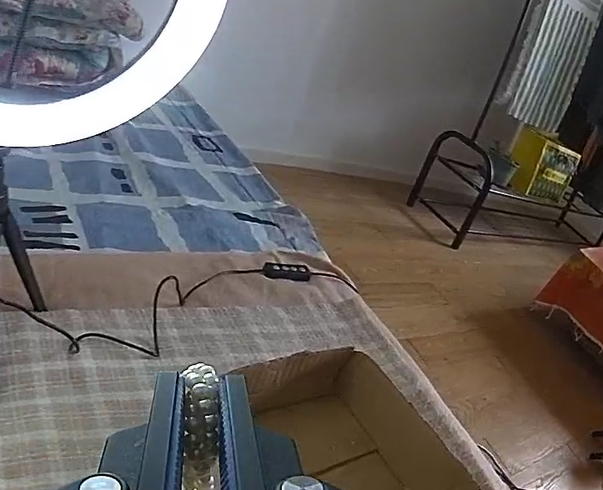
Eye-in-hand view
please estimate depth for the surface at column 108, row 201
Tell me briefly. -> It's 73 cm away.
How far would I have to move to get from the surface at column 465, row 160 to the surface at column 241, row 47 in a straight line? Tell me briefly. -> It's about 114 cm.
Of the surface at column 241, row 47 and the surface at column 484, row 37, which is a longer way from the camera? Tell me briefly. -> Farther: the surface at column 484, row 37
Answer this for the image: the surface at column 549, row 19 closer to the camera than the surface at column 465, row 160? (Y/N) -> Y
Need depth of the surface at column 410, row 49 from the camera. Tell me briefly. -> Roughly 198 cm from the viewpoint.
